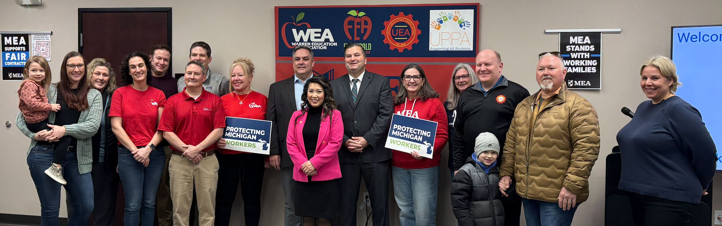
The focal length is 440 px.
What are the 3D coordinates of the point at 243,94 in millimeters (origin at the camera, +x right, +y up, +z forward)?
(-1014, 156, 3799)

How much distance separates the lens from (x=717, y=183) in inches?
147

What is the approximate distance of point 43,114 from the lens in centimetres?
316

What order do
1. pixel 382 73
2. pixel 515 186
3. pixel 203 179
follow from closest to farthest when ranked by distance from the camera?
pixel 515 186, pixel 203 179, pixel 382 73

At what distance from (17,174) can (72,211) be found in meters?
1.85

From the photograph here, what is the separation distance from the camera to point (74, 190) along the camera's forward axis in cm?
324

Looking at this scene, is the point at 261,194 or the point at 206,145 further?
the point at 261,194

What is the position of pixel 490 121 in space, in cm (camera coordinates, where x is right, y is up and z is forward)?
(90, -6, 307)

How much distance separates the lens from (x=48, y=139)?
311cm

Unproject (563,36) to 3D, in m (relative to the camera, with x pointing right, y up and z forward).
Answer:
(1.77, 0.67, 3.86)

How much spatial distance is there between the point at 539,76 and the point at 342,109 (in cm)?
147

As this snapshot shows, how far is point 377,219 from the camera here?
139 inches

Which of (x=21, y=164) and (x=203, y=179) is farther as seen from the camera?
(x=21, y=164)

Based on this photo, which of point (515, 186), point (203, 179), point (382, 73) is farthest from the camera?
point (382, 73)

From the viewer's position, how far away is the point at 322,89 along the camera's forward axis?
3297 millimetres

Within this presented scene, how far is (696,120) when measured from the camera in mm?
2342

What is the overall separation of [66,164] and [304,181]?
173cm

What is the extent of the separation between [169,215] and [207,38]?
1714 mm

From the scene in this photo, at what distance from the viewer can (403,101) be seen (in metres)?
3.56

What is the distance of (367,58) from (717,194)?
323 cm

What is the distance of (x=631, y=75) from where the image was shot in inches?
150

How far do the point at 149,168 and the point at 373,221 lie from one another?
1800 mm

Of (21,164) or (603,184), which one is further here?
(21,164)
